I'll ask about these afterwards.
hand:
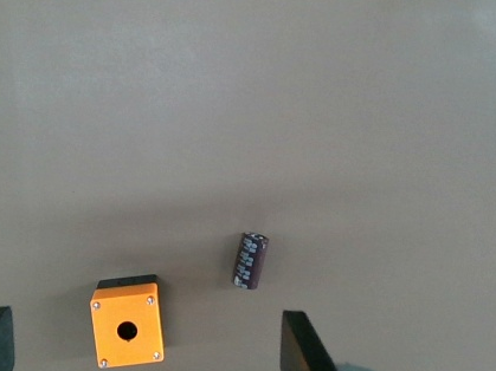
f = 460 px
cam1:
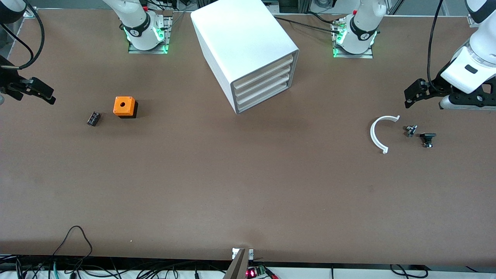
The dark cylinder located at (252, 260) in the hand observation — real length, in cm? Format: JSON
{"value_cm": 6.5}

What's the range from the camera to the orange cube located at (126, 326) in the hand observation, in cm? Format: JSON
{"value_cm": 50.6}

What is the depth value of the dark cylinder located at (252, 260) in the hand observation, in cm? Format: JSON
{"value_cm": 53.1}

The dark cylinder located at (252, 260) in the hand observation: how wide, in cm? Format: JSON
{"value_cm": 3.3}

